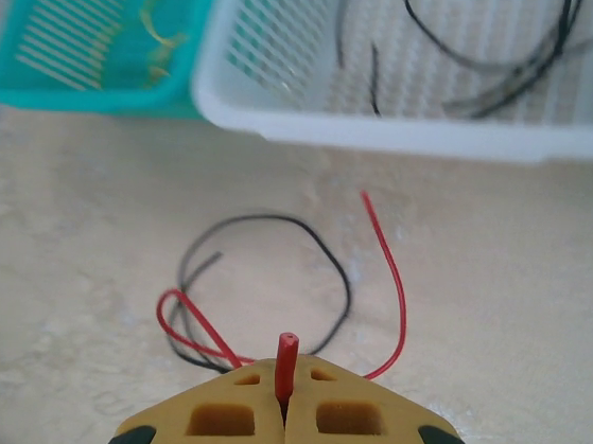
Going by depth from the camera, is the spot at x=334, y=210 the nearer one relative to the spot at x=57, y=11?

Yes

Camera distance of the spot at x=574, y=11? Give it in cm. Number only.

27.3

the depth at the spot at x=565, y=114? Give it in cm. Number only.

26.4

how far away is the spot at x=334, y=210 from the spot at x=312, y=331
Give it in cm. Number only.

9.2

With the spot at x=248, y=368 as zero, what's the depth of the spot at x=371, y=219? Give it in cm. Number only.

22.3

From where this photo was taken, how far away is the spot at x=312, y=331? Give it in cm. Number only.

30.7

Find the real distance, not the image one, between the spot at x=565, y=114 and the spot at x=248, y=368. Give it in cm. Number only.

27.0

